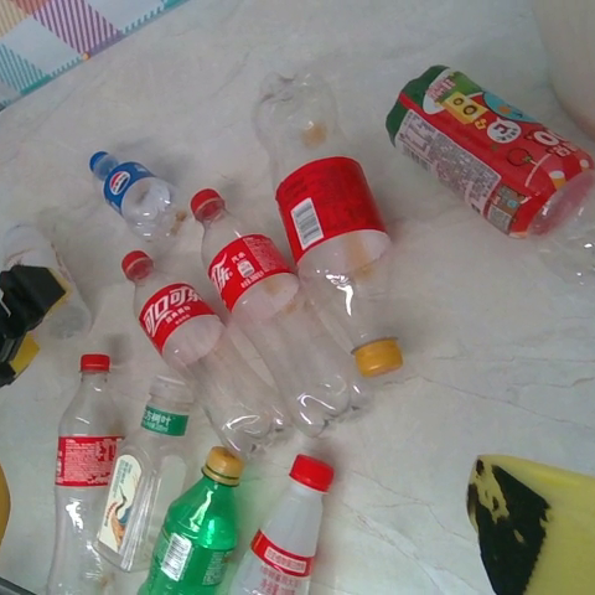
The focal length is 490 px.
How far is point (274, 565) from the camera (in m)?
0.333
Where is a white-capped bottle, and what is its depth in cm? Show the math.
Location: (150, 471)
Edges: (115, 466), (184, 484)
Apparent span = sqrt((184 - 115)^2 + (484 - 466)^2) = 71 px
Physical span: about 6.3 cm
Distance from the camera = focal length * physical span / apparent span = 490 * 6.3 / 71 = 43.5 cm
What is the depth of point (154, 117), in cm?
58.7
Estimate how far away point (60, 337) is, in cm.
60.2
